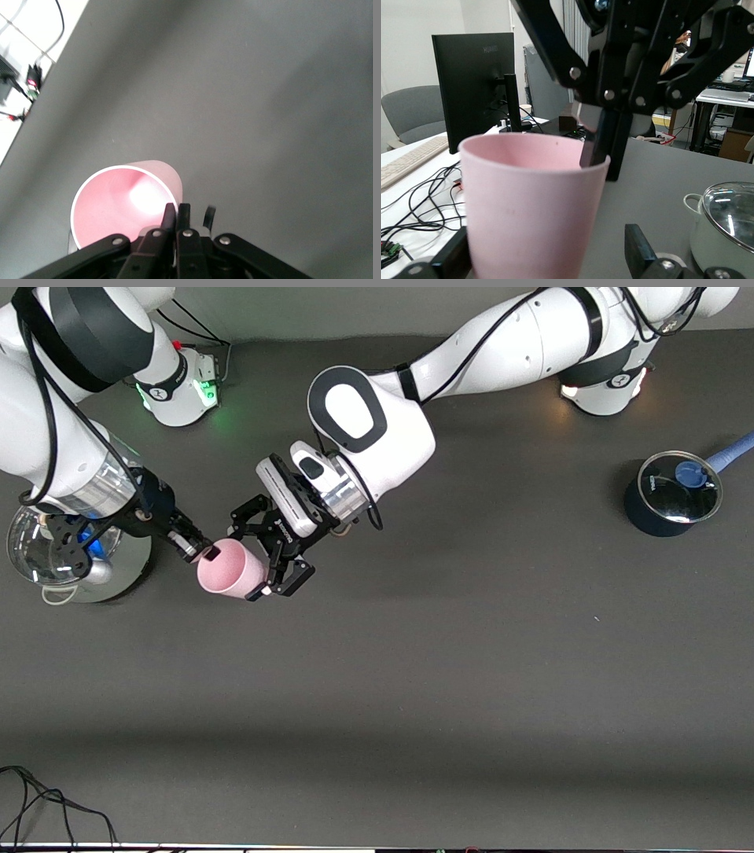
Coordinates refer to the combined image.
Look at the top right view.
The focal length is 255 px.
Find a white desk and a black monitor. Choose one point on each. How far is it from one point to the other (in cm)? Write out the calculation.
White desk: at (385, 210), depth: about 72.7 cm
Black monitor: at (474, 90), depth: about 78.1 cm
Difference in the image plane: about 43.0 cm
Depth difference = 78.1 - 72.7 = 5.4 cm
Total distance = sqrt(difference in the image plane^2 + depth difference^2) = sqrt(43.0^2 + 5.4^2) = 43.3 cm
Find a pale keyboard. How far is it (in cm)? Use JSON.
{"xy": [402, 169], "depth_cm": 90.7}
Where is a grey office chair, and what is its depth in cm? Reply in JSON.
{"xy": [412, 113], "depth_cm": 162.4}
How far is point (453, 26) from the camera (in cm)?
228.1
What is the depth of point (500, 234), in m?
0.116
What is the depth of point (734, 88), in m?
2.069
